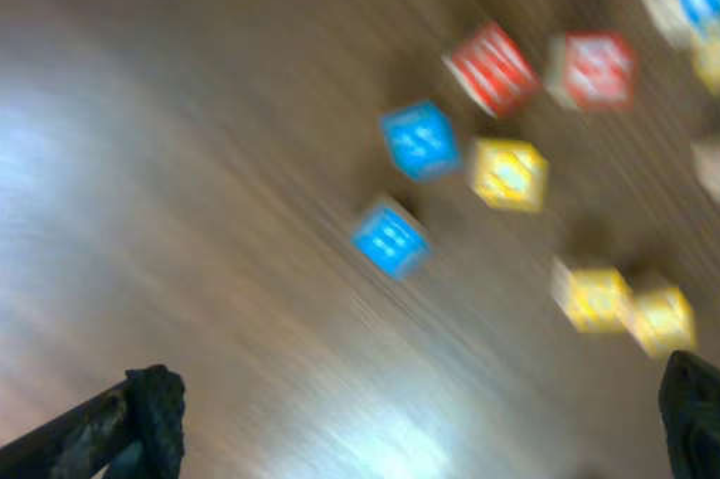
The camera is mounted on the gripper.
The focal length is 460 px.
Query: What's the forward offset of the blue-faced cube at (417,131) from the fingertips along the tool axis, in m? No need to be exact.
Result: Roughly 0.17 meters.
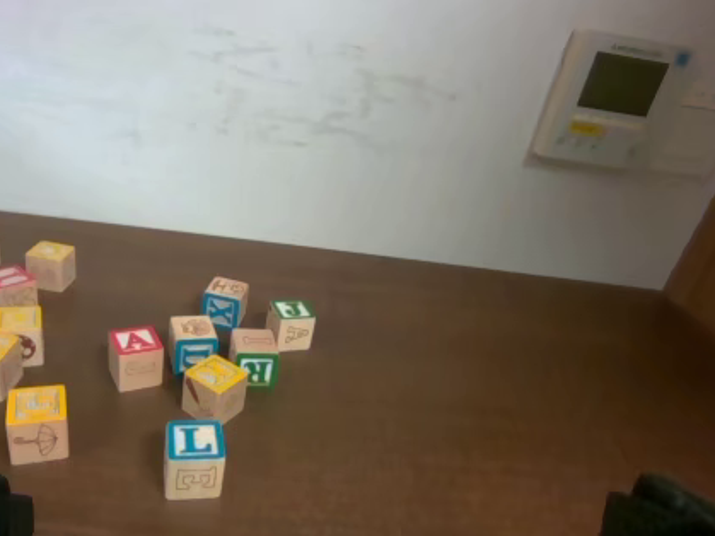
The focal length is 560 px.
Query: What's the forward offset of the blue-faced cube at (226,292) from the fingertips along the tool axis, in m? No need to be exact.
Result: Roughly 0.34 meters.
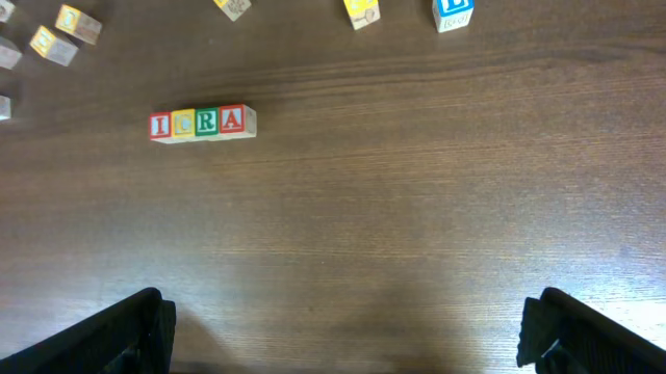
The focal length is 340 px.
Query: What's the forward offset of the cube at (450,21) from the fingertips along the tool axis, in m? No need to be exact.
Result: Roughly 0.30 meters.
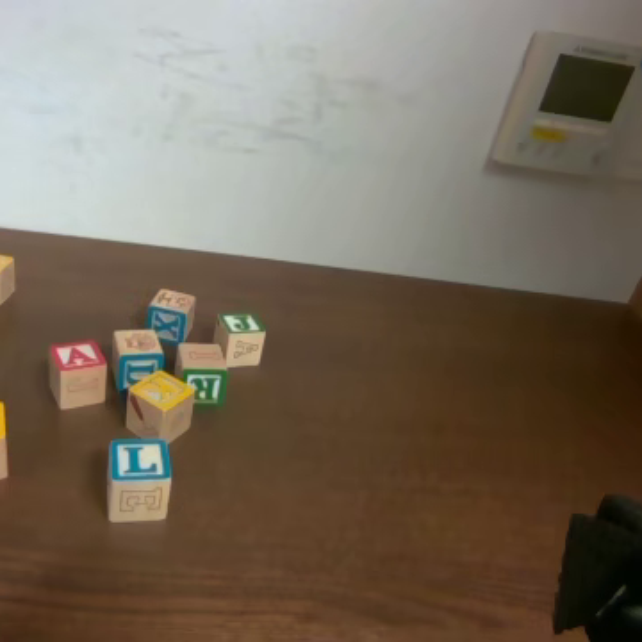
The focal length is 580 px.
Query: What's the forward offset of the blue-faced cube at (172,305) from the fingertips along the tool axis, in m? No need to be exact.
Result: Roughly 0.34 meters.
